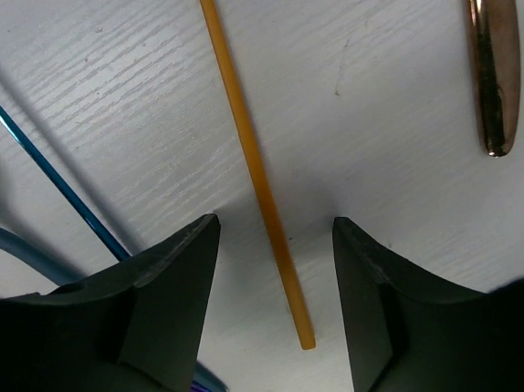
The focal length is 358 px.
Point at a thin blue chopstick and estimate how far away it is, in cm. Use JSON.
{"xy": [64, 186], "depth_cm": 13.8}
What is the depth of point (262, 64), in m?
0.131
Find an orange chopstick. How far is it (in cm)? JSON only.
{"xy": [248, 140], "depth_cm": 13.7}
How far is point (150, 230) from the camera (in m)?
0.148
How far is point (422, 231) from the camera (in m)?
0.151
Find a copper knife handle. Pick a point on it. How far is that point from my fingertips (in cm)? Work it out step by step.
Where the fingertips would meet: at (275, 223), depth ≈ 14.9 cm
Copper knife handle: at (490, 59), depth ≈ 12.8 cm
Ahead = object depth - fingertip depth = 12.8 - 14.9 = -2.1 cm
Right of the fingertips ≈ 7.9 cm
Down from the fingertips ≈ -6.2 cm
Total distance = √(ahead² + right² + down²) = √((-2.1)² + 7.9² + (-6.2)²) = 10.3 cm
